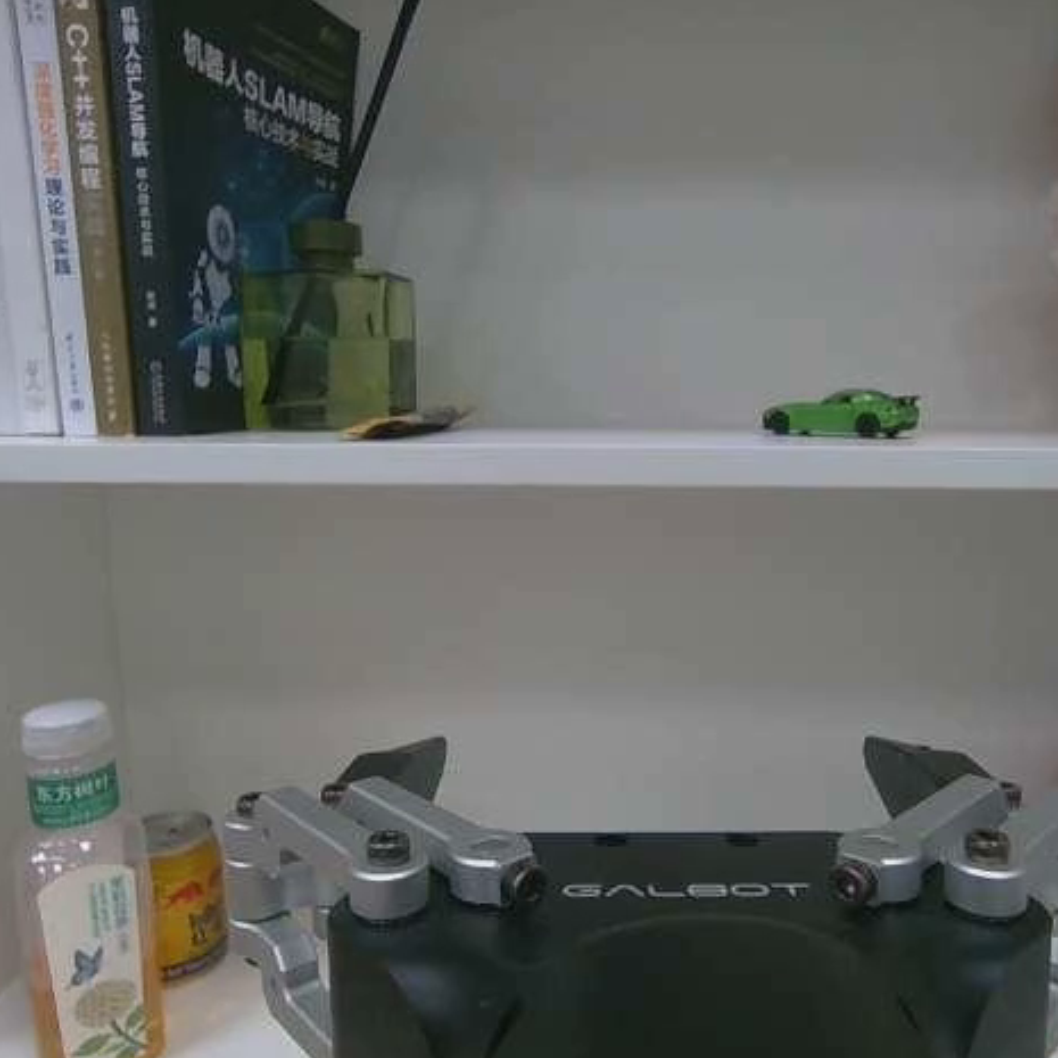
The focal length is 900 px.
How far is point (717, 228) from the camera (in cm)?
60.7
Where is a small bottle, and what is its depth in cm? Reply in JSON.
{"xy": [83, 904], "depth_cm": 45.4}
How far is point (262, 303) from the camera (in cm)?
50.2
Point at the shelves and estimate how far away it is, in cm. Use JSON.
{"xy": [663, 774], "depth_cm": 67.9}
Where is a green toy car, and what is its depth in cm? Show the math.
Pixel: (842, 417)
Edge pixels: (763, 414), (920, 414)
Size in pixels = 920 − 763 = 157 px
Real size ≈ 8.1 cm
Distance = focal length × real size ÷ size in pixels = 900 × 8.1 ÷ 157 = 46.4 cm
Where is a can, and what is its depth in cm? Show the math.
Pixel: (183, 888)
Edge pixels: (179, 813), (194, 970)
Size in pixels = √((194 − 179)² + (970 − 813)²) = 158 px
Real size ≈ 9.8 cm
Distance = focal length × real size ÷ size in pixels = 900 × 9.8 ÷ 158 = 55.8 cm
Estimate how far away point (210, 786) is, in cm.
69.0
